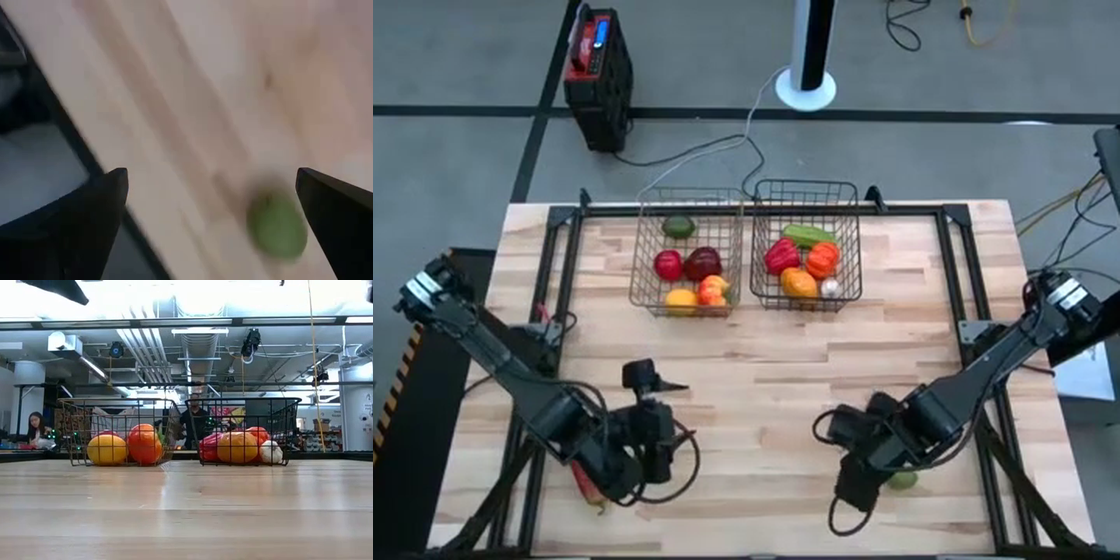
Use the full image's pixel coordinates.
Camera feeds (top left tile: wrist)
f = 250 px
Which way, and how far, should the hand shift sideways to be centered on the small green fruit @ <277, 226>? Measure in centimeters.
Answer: Best guess: 5.4 centimeters to the right.
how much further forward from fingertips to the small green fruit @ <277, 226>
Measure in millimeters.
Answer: Roughly 65 millimeters ahead of the tips.
